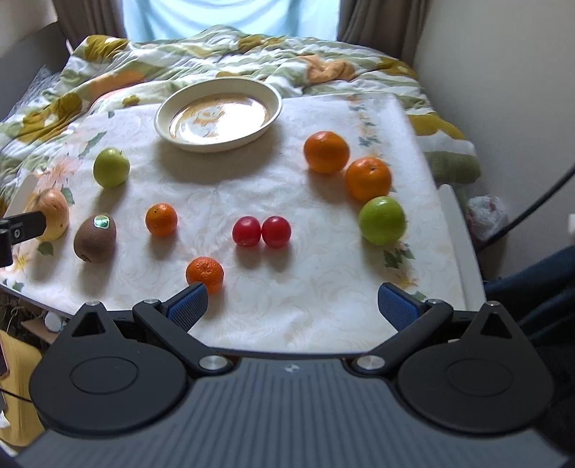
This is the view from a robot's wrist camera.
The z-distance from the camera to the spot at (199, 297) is 11.2 centimetres.
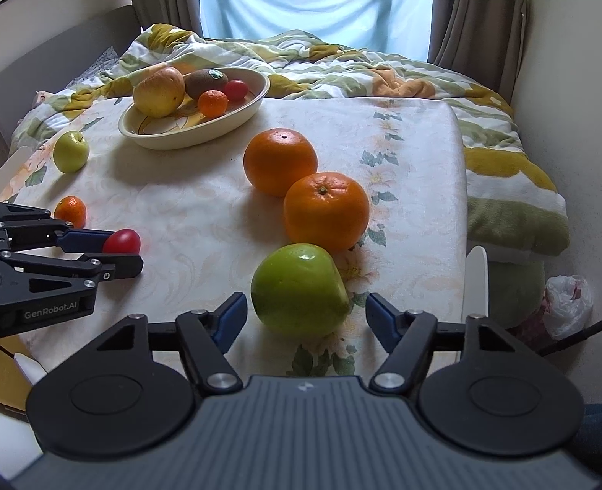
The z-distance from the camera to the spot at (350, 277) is 18.3 centimetres.
